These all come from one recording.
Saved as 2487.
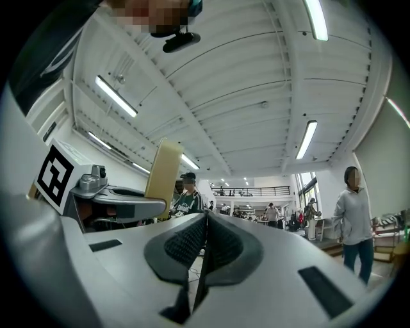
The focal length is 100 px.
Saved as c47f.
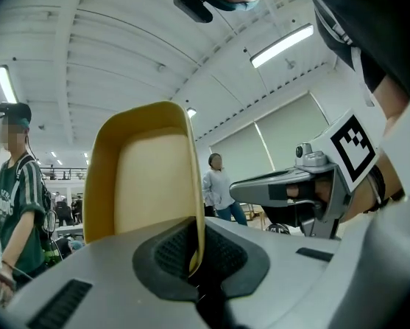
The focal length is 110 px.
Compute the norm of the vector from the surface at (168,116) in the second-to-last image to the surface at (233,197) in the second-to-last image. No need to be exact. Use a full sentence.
The 3D distance between the surface at (168,116) in the second-to-last image and the surface at (233,197) in the second-to-last image comes to 5.3 m.
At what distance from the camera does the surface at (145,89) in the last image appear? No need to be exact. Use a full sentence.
Seen from the camera, the surface at (145,89) in the last image lies at a depth of 1.7 m.
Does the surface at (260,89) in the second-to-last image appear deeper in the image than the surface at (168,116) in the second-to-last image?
Nope
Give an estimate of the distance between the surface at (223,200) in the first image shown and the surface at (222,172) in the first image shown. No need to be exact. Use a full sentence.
In the real scene, the surface at (223,200) in the first image shown and the surface at (222,172) in the first image shown are separated by 2.2 m, point to point.
